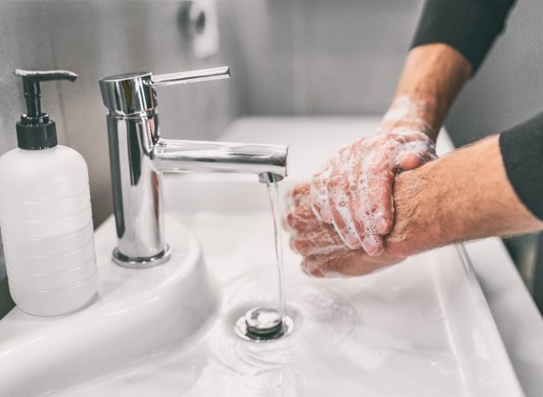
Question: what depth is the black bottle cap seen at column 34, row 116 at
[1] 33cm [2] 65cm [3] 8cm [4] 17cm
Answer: [2]

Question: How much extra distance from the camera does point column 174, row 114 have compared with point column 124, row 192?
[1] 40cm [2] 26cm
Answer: [2]

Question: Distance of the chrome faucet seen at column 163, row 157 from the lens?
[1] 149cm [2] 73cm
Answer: [2]

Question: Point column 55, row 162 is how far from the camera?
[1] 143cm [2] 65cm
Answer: [2]

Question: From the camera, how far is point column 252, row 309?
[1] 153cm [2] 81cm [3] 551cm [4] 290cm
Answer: [2]

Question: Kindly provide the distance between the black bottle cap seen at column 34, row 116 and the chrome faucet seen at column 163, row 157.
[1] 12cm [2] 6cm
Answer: [1]

